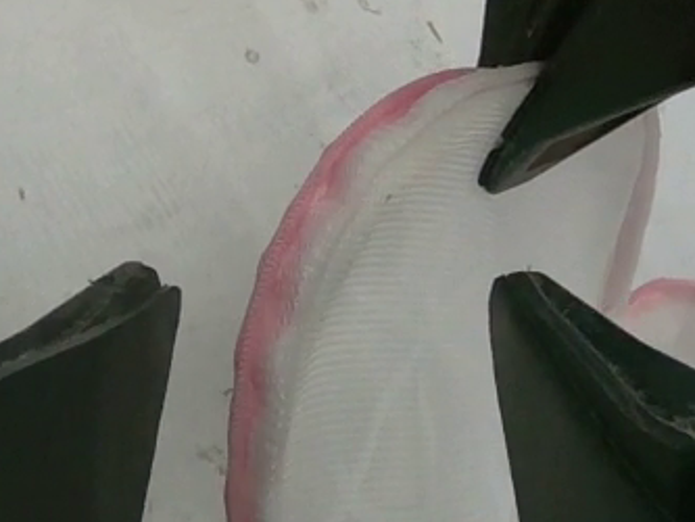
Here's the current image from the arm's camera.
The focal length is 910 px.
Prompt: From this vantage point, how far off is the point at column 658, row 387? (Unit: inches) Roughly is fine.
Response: ~4 in

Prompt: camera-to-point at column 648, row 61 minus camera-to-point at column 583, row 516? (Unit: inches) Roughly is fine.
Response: ~2 in

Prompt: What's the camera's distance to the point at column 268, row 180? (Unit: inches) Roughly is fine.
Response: ~14 in

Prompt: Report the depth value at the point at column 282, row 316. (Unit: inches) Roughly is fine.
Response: ~6 in

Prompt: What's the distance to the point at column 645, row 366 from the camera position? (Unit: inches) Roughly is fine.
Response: ~4 in

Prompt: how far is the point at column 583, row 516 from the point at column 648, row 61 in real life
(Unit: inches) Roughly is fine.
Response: ~3 in

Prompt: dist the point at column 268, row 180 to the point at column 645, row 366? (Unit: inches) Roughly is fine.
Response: ~11 in

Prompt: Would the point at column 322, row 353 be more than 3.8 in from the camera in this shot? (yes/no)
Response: yes

